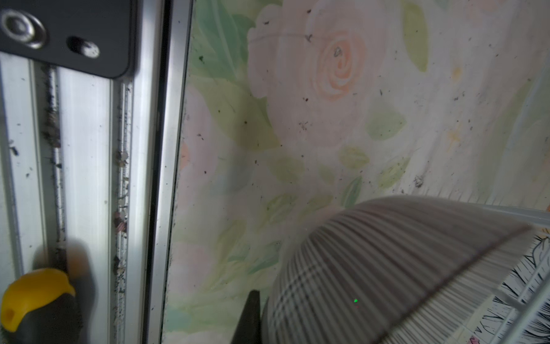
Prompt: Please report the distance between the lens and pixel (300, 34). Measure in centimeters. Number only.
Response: 13.7

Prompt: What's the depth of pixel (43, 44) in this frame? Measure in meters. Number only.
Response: 0.087

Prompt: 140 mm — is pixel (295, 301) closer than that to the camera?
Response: Yes

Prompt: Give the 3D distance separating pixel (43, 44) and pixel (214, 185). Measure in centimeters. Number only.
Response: 9.7

